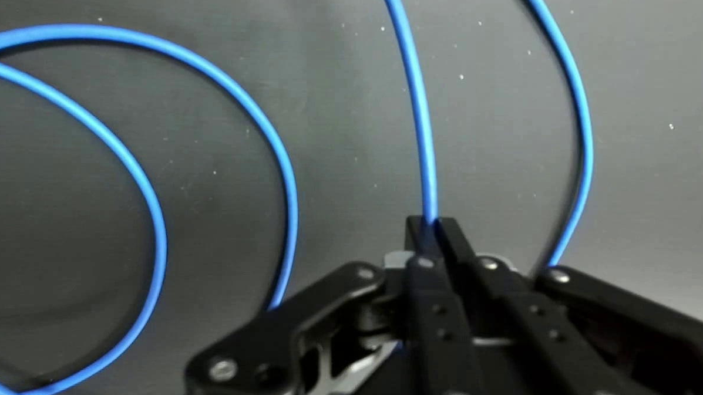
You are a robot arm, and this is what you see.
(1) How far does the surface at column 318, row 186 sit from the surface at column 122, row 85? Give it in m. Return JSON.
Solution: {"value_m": 0.113}
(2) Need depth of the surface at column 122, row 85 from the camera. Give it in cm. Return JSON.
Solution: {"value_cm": 21.2}
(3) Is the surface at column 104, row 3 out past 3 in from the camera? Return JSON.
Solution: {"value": true}
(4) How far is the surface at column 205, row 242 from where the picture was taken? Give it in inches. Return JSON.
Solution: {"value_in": 9.9}
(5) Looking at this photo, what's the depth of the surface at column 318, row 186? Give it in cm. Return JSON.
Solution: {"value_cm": 25.7}
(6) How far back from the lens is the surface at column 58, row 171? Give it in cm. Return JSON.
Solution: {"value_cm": 21.8}
